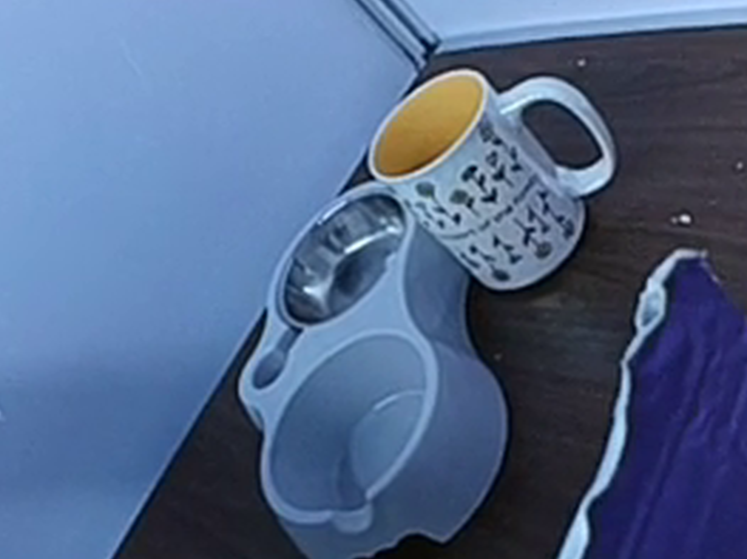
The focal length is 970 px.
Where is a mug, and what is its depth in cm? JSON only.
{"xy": [458, 154], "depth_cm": 52.0}
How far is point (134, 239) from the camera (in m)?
0.783
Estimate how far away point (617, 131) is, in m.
0.622
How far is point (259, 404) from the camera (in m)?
0.640
